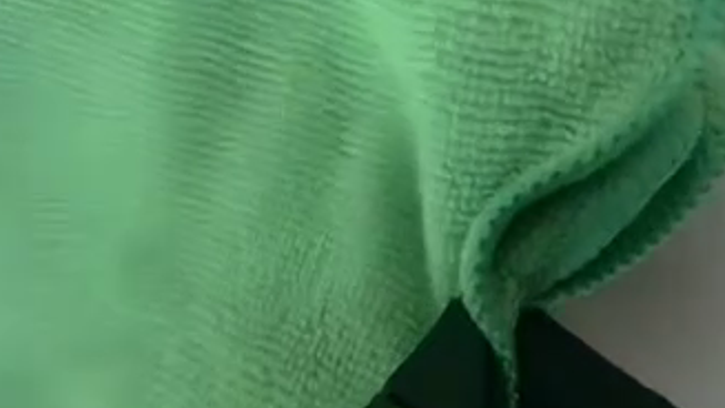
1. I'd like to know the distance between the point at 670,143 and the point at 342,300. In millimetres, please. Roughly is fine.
Roughly 63 mm
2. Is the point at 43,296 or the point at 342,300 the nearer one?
The point at 342,300
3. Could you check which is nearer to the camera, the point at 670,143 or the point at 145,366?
The point at 670,143
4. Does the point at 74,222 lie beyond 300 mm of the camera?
No
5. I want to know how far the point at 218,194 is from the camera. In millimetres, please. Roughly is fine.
Roughly 140 mm
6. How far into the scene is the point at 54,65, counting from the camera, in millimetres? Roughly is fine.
Roughly 148 mm
